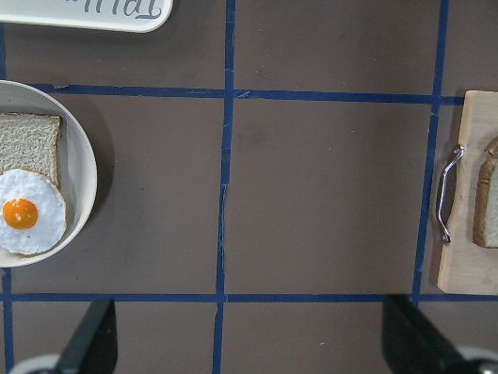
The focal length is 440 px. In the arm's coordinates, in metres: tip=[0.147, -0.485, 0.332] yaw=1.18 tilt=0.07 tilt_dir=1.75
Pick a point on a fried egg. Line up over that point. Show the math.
Fried egg: pixel (22, 206)
Going straight down, the gripper lands at: (208, 177)
Error right in the picture ~ -0.196 m
Error up in the picture ~ -0.020 m
Picture right, in the arm's axes = (cos(yaw), sin(yaw)) = (cos(1.18), sin(1.18)) = (0.381, 0.925)
Picture up, in the arm's axes = (-sin(yaw), cos(yaw)) = (-0.925, 0.381)
Move = error right * picture right + error up * picture up = -0.196 * (0.381, 0.925) + (-0.020) * (-0.925, 0.381) = (-0.056, -0.189) m
New position = tip + move = (0.147, -0.485) + (-0.056, -0.189) = (0.091, -0.674) m
Distance to move = sqrt((-0.056)**2 + (-0.189)**2) = 0.197 m
Lined up already (within 0.02 m)? 0.197 >= 0.02, so no
